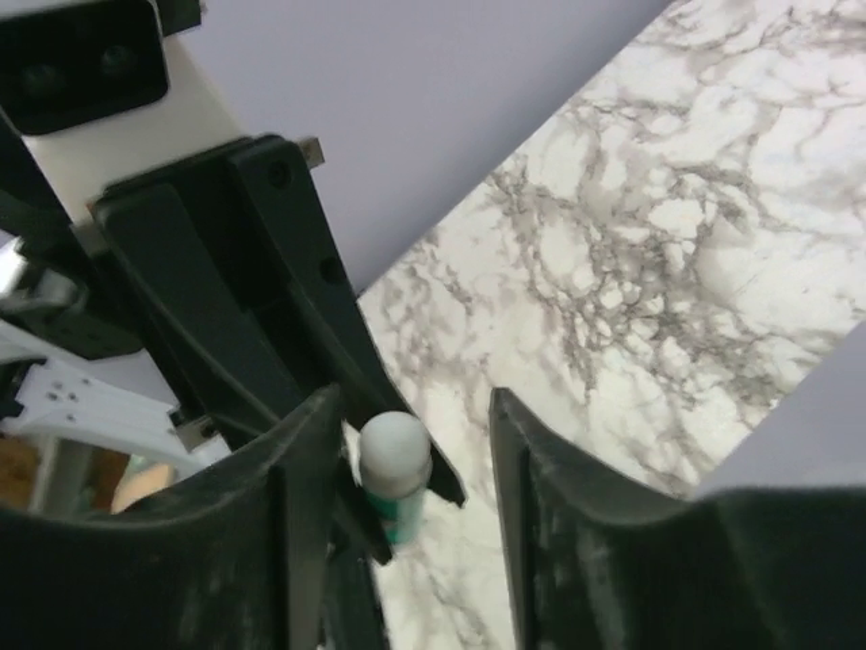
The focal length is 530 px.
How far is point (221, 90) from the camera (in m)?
0.609
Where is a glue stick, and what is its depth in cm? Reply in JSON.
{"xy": [395, 463], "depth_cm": 13.0}
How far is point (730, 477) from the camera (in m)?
0.381
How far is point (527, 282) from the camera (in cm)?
59.6
